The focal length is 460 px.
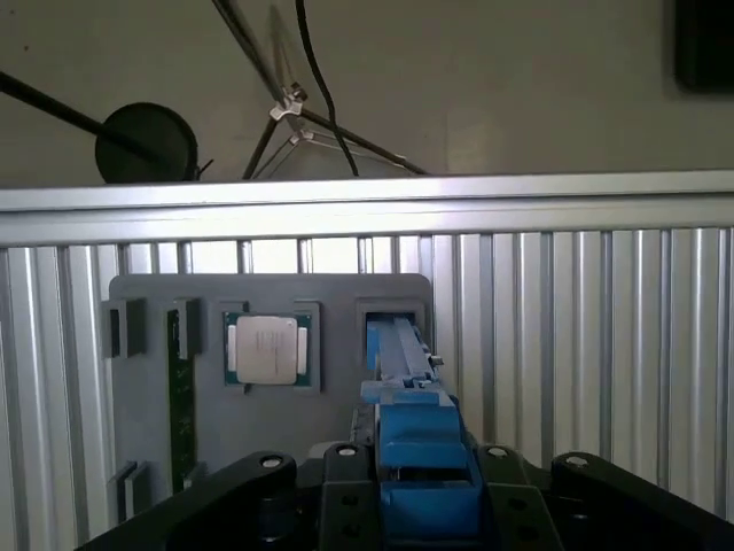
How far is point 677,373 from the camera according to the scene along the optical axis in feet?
0.999

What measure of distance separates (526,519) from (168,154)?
1138mm

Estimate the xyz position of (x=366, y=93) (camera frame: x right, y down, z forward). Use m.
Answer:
(0.000, -0.457, 1.099)

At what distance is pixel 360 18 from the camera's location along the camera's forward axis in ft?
3.617

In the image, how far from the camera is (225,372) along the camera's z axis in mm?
284

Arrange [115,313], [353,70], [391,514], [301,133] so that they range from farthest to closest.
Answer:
1. [353,70]
2. [301,133]
3. [115,313]
4. [391,514]

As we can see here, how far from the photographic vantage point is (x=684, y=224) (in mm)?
306

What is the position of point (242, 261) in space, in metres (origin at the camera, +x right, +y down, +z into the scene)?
(-0.082, -0.014, 0.301)

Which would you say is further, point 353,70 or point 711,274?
point 353,70

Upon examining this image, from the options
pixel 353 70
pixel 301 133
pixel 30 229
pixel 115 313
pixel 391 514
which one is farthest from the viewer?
pixel 353 70

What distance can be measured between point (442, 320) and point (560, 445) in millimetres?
116

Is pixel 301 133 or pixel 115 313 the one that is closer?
pixel 115 313

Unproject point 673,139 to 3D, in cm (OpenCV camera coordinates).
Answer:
(76.2, -35.3, 111.4)

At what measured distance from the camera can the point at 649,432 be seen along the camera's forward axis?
304 mm

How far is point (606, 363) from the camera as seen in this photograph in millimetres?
307

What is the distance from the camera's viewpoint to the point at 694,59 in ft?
3.481

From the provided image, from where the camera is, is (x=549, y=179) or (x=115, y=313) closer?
(x=115, y=313)

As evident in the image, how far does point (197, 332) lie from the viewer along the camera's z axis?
0.928ft

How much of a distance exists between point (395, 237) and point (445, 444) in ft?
0.676

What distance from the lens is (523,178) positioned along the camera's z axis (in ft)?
0.994

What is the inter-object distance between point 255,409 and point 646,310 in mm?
269

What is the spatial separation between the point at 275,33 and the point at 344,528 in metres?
1.222

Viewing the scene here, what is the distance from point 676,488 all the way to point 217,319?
0.325 m
